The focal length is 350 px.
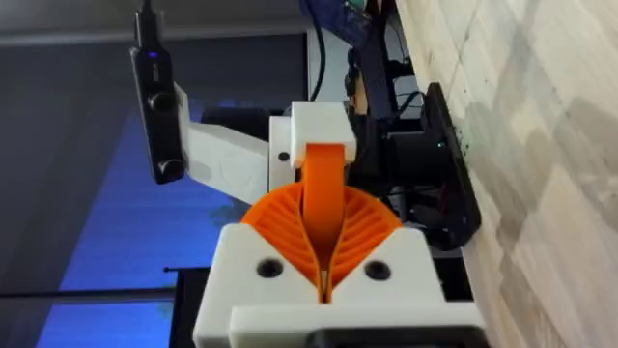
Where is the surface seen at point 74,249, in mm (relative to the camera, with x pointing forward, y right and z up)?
(1758, -1191, -408)

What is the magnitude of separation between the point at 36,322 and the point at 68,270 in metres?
0.25

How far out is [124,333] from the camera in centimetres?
157.4

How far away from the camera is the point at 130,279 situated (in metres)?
1.68

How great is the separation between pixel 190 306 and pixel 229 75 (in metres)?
1.31

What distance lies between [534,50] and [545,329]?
195 millimetres

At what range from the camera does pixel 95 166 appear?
196.2cm

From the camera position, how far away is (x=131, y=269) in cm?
170.9

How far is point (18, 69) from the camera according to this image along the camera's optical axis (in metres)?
2.28

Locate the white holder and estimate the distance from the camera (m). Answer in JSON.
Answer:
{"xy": [319, 123], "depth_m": 0.202}

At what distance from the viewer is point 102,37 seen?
2309mm

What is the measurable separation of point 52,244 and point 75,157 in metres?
0.50

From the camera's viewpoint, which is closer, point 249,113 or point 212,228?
point 249,113

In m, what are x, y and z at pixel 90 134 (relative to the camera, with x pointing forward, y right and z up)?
(2.052, -1.299, 0.196)

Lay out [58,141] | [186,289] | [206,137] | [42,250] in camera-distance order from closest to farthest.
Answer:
[206,137]
[186,289]
[42,250]
[58,141]

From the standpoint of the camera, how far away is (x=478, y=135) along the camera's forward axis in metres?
0.34

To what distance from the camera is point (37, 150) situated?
2.01 meters

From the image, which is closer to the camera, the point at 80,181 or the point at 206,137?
the point at 206,137
